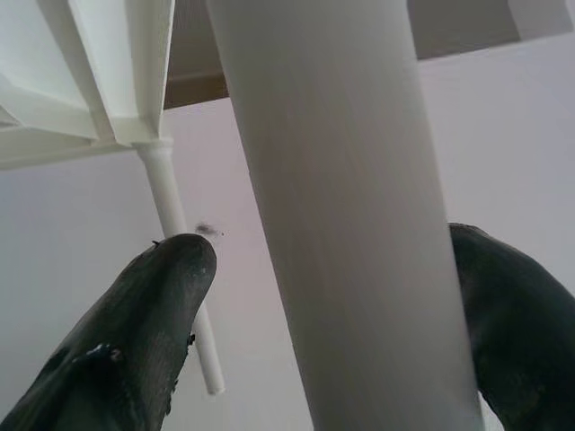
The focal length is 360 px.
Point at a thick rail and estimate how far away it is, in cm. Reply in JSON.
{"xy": [332, 179], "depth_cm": 6.1}
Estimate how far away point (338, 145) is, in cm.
6.1
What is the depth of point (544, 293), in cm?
6.3
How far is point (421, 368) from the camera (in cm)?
6.4
